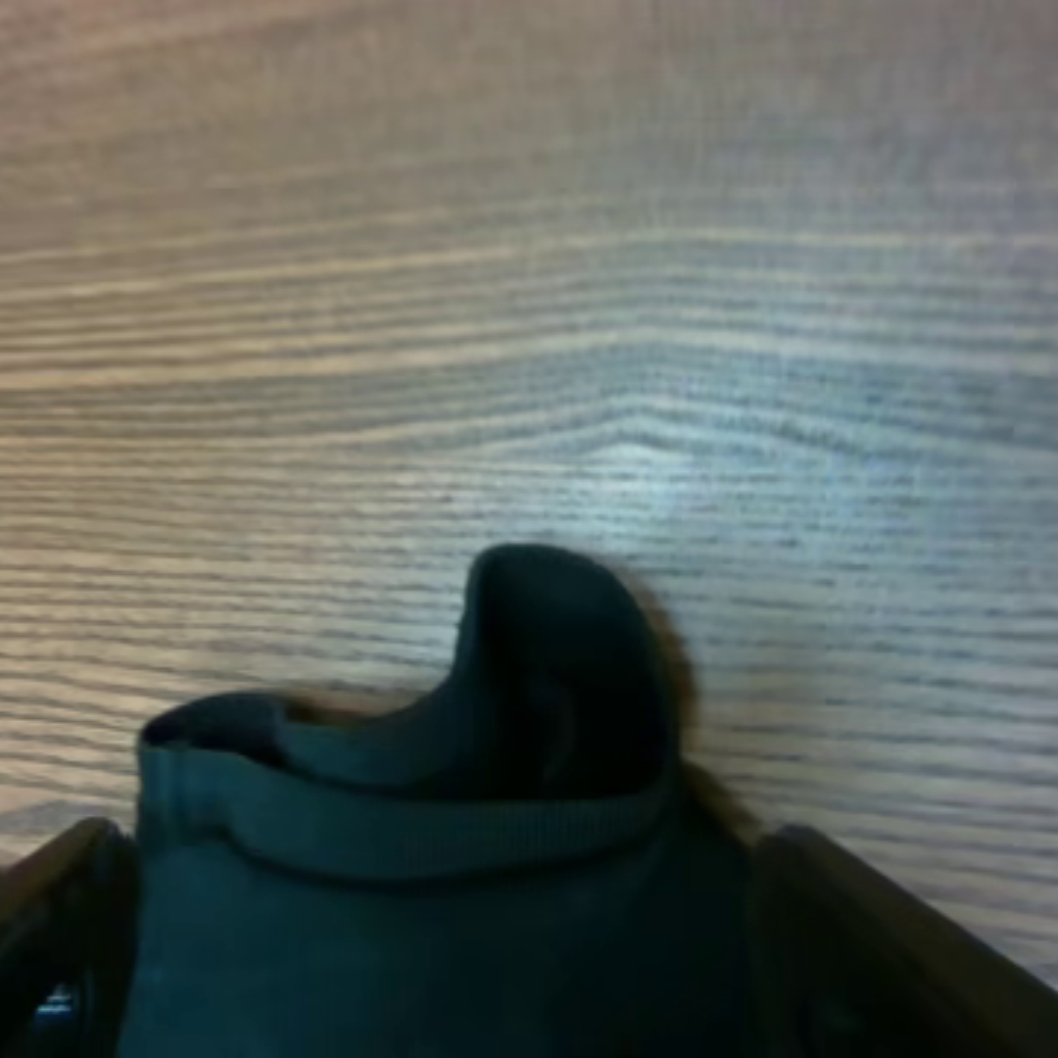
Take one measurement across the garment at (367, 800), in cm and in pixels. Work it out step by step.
True size ≈ 11.0 cm
Edges: (142, 800), (695, 800)
Apparent size = 695 - 142 = 553 px
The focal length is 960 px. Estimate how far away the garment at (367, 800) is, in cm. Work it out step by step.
Distance = focal length × true size / apparent size = 960 × 11.0 / 553 = 19.1 cm
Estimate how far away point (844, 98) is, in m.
0.18
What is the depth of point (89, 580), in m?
0.21
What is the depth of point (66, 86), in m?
0.23
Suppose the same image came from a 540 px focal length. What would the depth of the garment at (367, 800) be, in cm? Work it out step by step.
Distance = focal length × true size / apparent size = 540 × 11.0 / 553 = 10.7 cm
